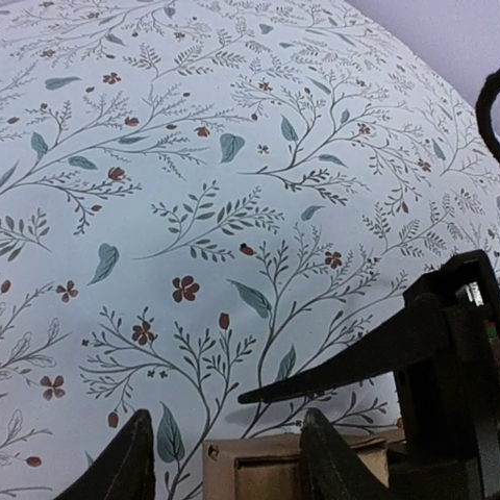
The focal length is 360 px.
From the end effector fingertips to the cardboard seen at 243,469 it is 15 millimeters.
